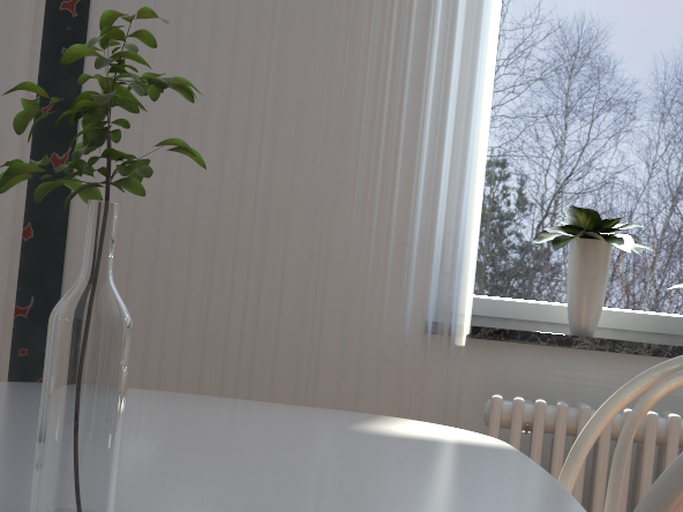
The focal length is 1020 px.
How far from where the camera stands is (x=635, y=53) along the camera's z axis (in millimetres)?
2742

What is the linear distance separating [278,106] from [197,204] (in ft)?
1.02

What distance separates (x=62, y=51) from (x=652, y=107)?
1552mm

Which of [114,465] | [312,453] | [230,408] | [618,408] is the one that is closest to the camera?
[114,465]

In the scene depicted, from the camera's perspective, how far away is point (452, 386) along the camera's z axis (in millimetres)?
2414

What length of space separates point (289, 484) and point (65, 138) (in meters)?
2.12

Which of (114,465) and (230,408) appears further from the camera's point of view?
(230,408)

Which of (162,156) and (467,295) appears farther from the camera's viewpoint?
(162,156)

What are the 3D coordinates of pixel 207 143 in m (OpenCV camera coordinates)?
(-0.33, -0.27, 2.57)

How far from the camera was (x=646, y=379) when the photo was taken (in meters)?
1.25

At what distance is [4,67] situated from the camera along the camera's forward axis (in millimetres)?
2637

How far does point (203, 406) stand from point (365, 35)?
1.39m

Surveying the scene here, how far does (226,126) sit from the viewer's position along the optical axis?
2564 millimetres

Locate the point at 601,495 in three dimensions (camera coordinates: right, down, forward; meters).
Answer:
(0.57, 0.53, 2.20)

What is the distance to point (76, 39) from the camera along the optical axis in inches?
109

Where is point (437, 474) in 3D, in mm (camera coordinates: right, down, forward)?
(89, 202, 931)

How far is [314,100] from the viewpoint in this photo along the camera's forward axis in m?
2.54

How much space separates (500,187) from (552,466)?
853mm

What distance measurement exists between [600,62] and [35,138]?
1507 mm

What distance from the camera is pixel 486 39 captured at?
247 centimetres

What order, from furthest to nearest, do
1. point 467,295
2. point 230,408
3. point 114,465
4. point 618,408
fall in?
point 467,295, point 230,408, point 618,408, point 114,465

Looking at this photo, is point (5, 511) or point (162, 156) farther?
point (162, 156)

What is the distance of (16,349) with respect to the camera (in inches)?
107
